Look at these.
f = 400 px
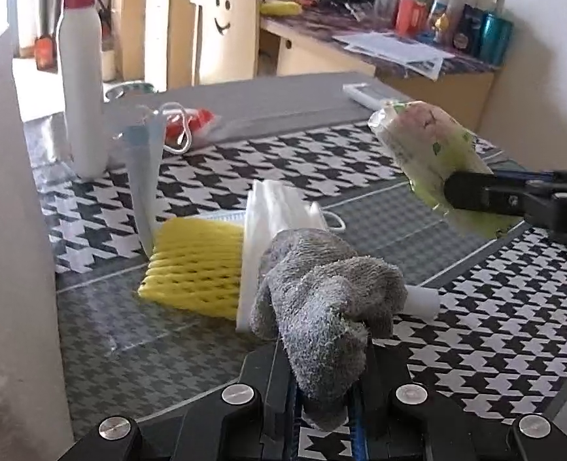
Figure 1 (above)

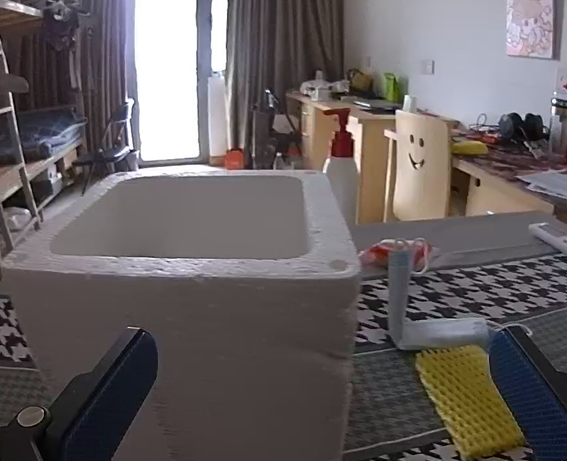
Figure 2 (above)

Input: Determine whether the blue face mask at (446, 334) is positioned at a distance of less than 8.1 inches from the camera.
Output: no
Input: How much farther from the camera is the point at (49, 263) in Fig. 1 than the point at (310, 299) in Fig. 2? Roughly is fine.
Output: 2 inches
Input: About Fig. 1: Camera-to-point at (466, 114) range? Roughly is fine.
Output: 42 inches
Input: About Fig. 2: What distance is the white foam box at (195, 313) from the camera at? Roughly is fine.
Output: 7 inches
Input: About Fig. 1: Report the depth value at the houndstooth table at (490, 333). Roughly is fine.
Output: 10 inches
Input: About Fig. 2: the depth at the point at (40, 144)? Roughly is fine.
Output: 102 inches
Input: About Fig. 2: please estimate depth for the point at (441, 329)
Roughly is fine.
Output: 14 inches
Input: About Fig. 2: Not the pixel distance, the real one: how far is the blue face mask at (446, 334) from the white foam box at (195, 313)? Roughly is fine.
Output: 10 inches
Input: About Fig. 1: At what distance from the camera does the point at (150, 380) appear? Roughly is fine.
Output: 8 inches
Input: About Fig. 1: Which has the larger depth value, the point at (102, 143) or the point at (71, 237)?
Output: the point at (102, 143)
